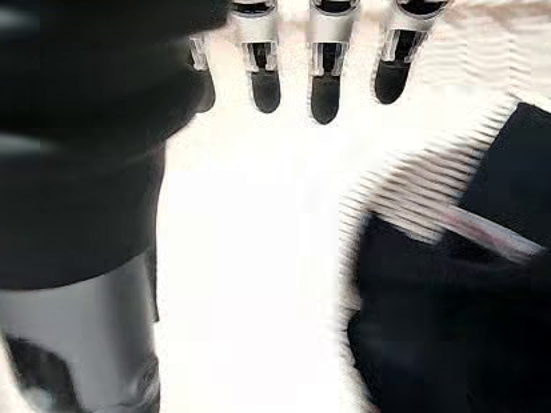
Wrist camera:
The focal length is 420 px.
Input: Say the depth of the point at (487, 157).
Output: 22.4 cm
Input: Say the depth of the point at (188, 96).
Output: 6.3 cm
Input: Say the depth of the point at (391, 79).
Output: 14.7 cm
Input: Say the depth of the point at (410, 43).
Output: 13.4 cm
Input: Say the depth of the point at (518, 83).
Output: 23.1 cm
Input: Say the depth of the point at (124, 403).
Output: 7.6 cm
